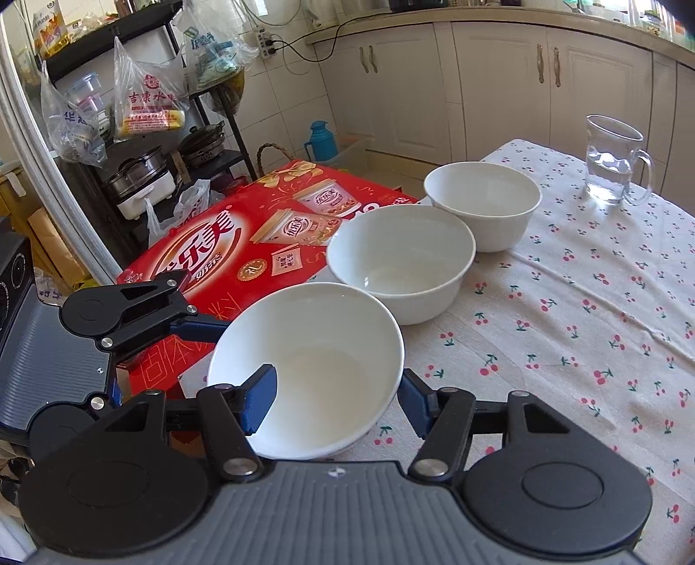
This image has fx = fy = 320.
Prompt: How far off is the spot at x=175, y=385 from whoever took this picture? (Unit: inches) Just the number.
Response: 11.2

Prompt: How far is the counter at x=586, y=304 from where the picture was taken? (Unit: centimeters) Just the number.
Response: 20.8

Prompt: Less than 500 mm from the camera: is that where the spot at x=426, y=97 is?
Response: No.

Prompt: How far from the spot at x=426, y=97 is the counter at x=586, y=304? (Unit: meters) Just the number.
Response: 1.287

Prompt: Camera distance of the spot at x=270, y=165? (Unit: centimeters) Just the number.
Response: 155.6

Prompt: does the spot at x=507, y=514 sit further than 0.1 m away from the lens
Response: No.

